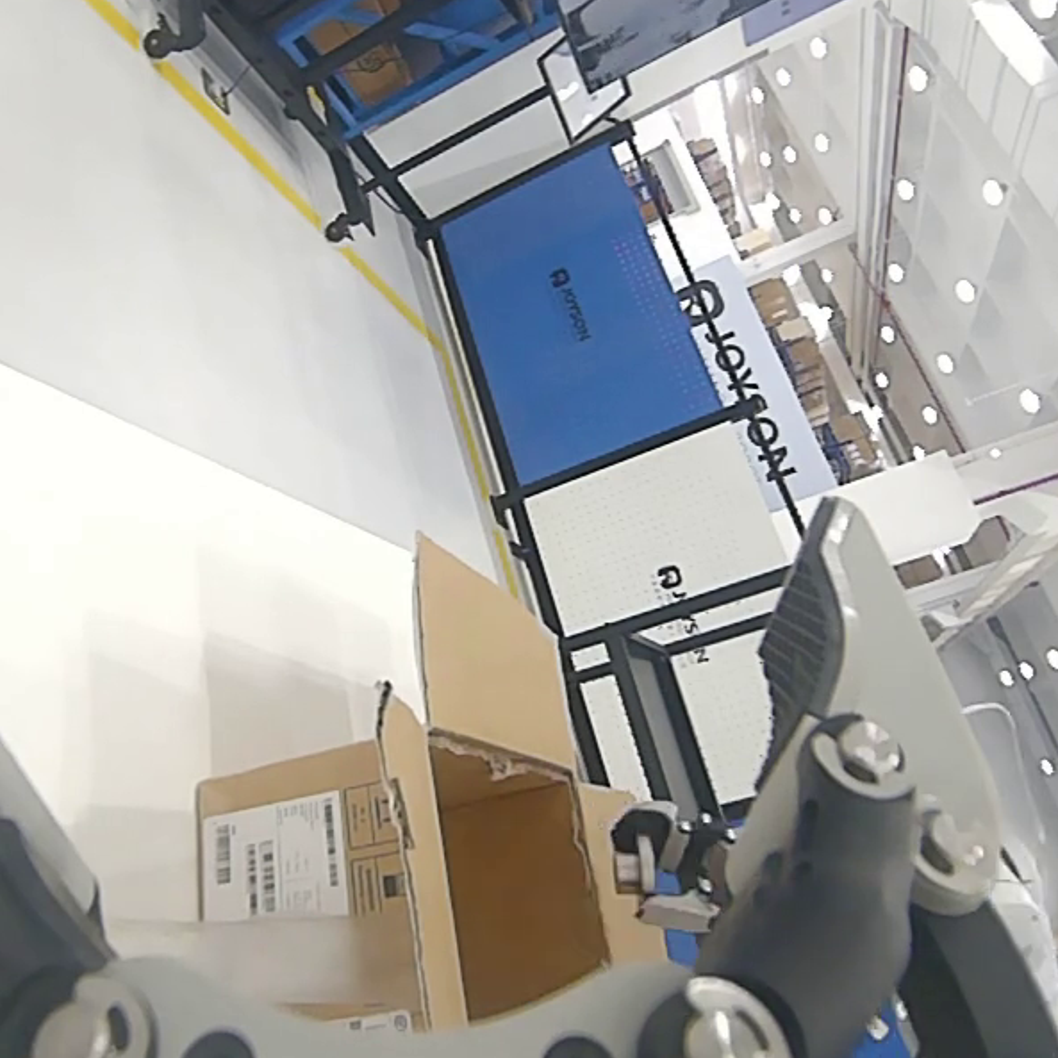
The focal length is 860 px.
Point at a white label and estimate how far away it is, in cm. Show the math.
Position in the image: (266, 860)
Edges: (271, 806), (276, 916)
Size in pixels = sqrt((276 - 271)^2 + (916 - 806)^2) = 110 px
Physical size ≈ 5.8 cm
Distance from the camera = focal length * physical size / size in pixels = 860 * 5.8 / 110 = 45.3 cm
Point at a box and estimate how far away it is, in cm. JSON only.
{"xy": [504, 873], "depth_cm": 70.7}
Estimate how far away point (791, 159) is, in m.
5.334
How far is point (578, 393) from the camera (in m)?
3.768
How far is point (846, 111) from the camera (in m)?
5.151
